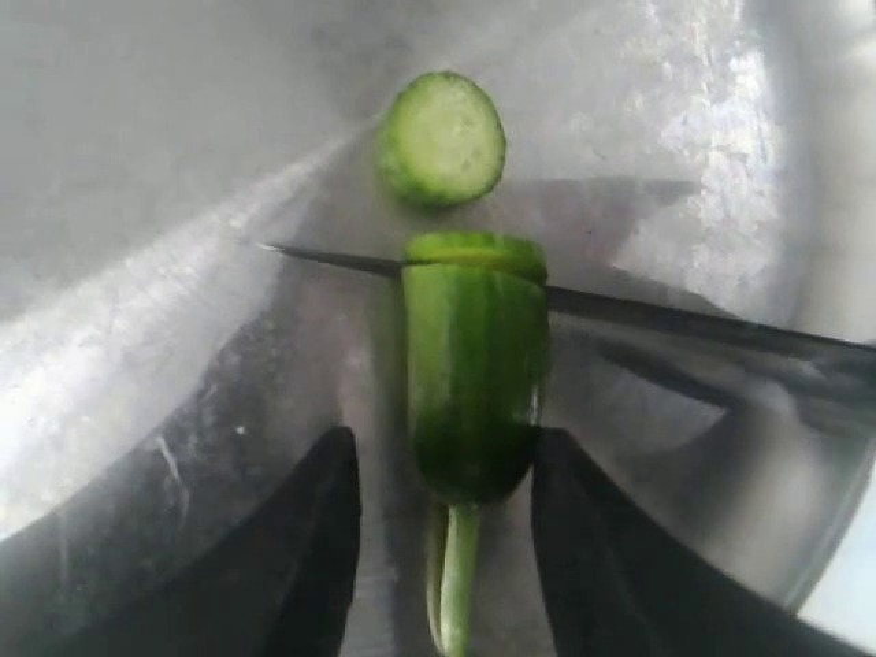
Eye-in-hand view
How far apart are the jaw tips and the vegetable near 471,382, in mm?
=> 22 mm
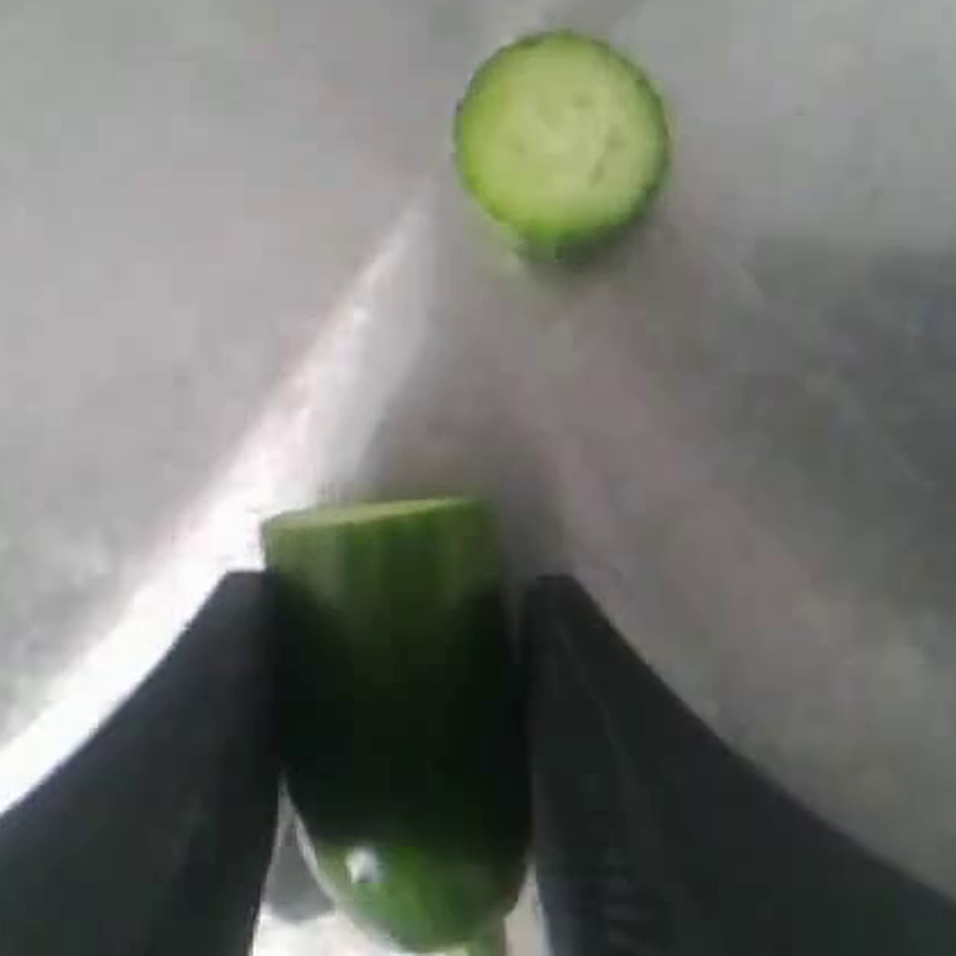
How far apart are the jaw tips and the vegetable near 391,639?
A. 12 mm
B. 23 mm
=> A
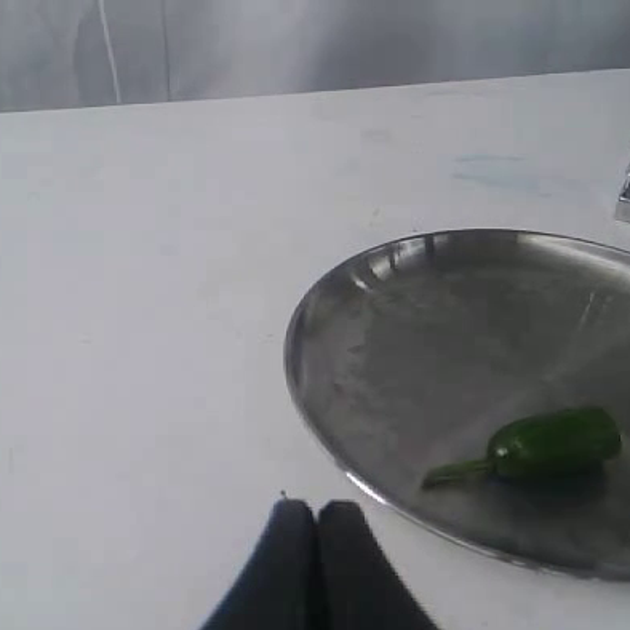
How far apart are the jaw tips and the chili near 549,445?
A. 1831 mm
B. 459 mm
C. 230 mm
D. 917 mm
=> C
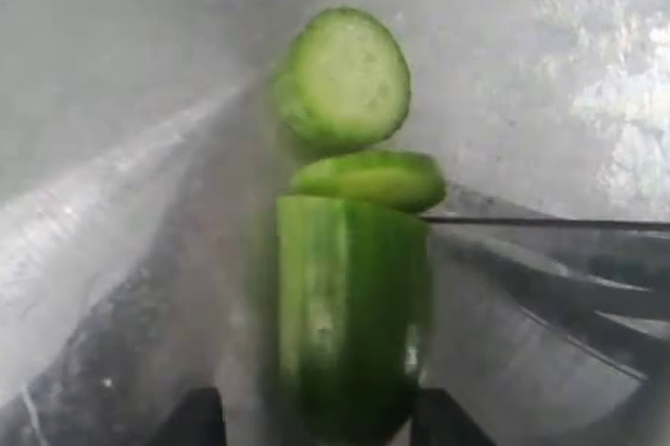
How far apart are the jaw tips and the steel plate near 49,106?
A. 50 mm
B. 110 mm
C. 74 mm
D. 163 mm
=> C
